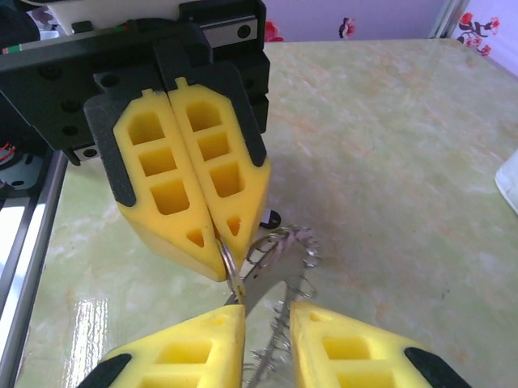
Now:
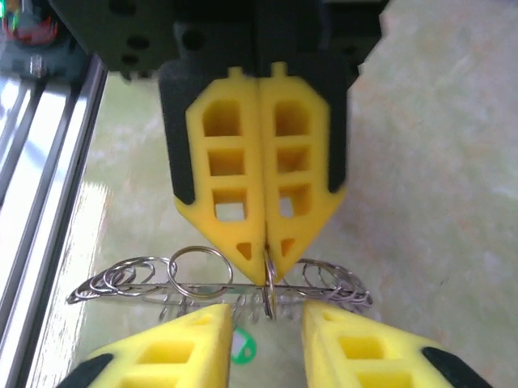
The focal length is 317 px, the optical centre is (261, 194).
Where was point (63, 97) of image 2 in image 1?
[21, 207]
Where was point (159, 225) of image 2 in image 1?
[125, 306]
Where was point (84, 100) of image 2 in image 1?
[43, 204]
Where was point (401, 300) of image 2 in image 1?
[404, 325]
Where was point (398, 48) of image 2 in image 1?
[335, 94]
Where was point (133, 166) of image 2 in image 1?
[93, 254]
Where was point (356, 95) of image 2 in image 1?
[304, 139]
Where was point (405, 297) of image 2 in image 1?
[407, 321]
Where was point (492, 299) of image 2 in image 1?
[505, 300]
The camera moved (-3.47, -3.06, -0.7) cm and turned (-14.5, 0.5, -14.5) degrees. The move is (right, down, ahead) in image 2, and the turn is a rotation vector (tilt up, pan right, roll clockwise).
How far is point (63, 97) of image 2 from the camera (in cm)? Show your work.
Match in image 1: (21, 207)
Lens distortion: small
Without the rotation = (21, 207) rotated by (14.5, -0.5, 14.5) degrees = (20, 61)
Shift in x = 20 − 63 = -43 px
Pixels from centre = 20 − 261 = -241 px
Depth = (focal length × move right − pixels from centre × move ahead) ÷ shift = (317 × (-3.47) − (-241) × (-0.7)) ÷ (-43) = (-1099.99 − 168.7) ÷ (-43) = -1268.69 ÷ (-43) = 29.5 cm
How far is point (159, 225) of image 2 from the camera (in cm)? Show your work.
Match in image 1: (125, 306)
Lens distortion: small
Without the rotation = (125, 306) rotated by (14.5, -0.5, 14.5) degrees = (114, 187)
Shift in x = 114 − 159 = -45 px
Pixels from centre = 114 − 261 = -147 px
Depth = (focal length × move right − pixels from centre × move ahead) ÷ shift = (317 × (-3.47) − (-147) × (-0.7)) ÷ (-45) = (-1099.99 − 102.9) ÷ (-45) = -1202.89 ÷ (-45) = 26.7 cm
